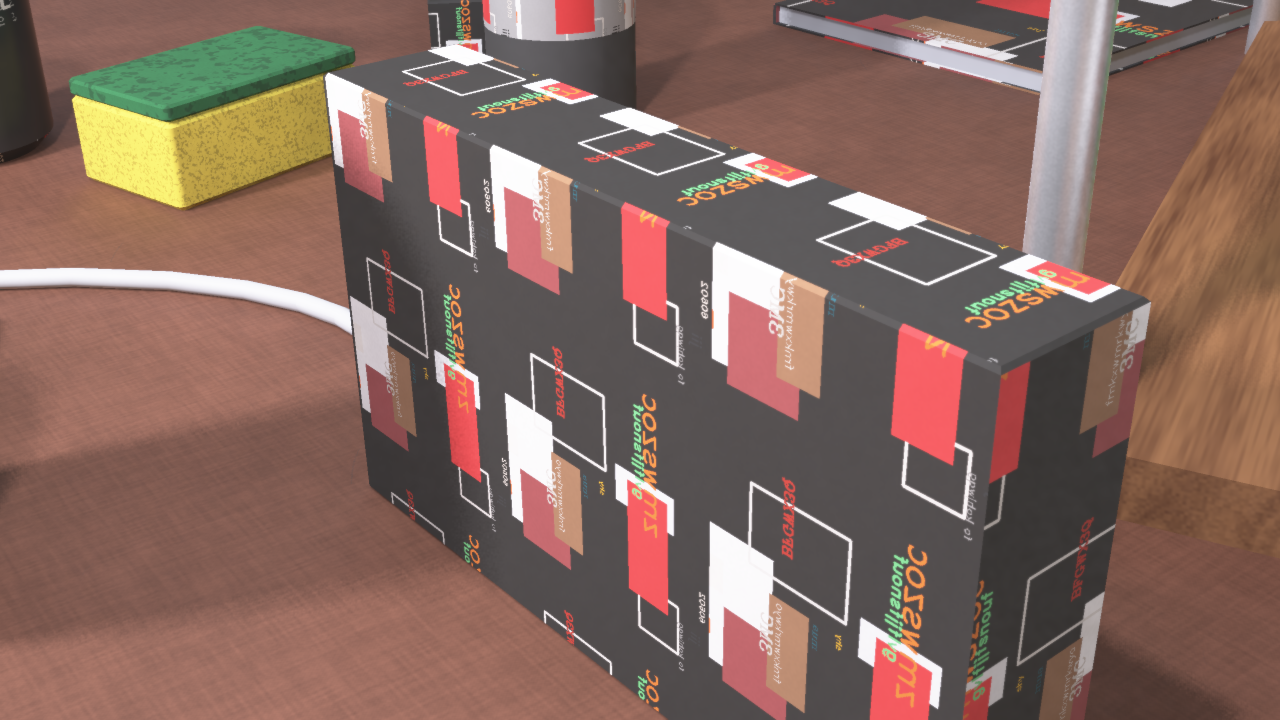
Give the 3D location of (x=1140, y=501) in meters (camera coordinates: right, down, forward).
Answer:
(0.115, 0.033, 0.345)

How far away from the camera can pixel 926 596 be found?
220mm

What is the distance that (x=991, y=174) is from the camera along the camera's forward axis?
55.0 cm

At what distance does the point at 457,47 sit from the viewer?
1.093 ft

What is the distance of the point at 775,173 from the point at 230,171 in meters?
0.327

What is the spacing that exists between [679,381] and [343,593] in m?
0.114

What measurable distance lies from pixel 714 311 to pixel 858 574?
47mm

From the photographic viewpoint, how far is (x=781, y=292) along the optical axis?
22.5cm

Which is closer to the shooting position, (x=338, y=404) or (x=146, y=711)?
(x=146, y=711)

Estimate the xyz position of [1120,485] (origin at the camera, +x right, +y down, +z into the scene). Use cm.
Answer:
(7.3, 1.9, 22.9)

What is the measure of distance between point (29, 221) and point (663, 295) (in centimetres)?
35.1

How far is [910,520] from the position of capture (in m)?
0.218

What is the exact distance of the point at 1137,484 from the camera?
343 mm

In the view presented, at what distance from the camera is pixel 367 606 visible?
1.061ft

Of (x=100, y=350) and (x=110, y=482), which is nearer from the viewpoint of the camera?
(x=110, y=482)

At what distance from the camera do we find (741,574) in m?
0.255

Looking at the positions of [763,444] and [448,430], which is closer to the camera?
[763,444]
